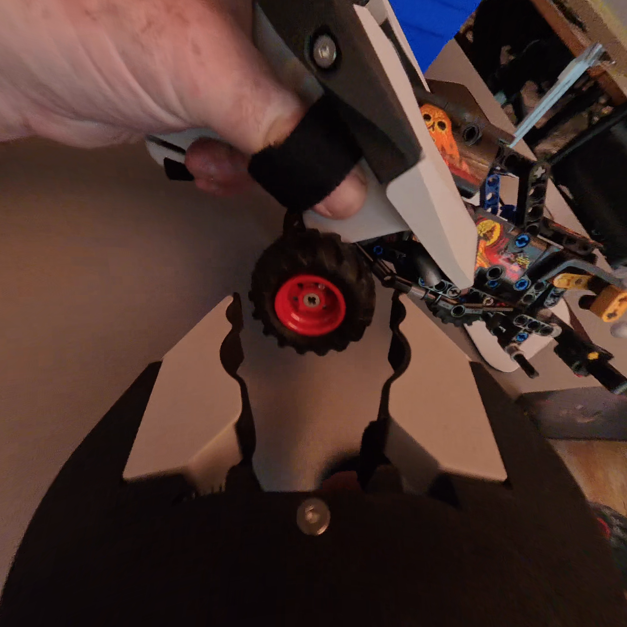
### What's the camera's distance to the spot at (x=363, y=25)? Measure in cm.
7.4

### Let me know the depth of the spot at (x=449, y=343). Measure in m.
0.097

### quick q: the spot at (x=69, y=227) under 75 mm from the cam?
No.

